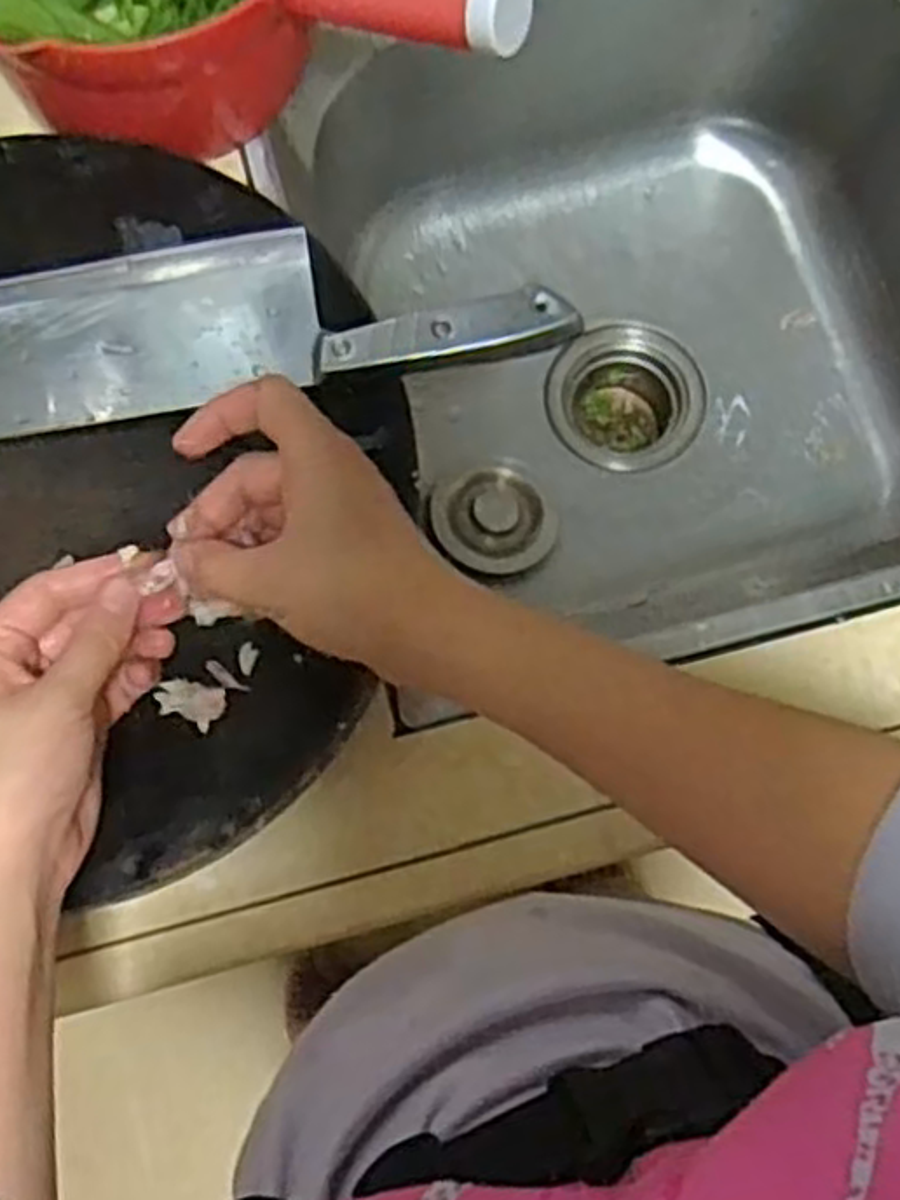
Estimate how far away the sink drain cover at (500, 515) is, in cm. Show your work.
Edge pixels: (429, 521), (557, 522)
True size ≈ 8.6 cm
Size in the image = √((557 - 429)² + (522 - 521)²) = 128 px
Focal length ≈ 1130 px
Distance from the camera = focal length × true size / size in the image = 1130 × 8.6 / 128 = 75.9 cm
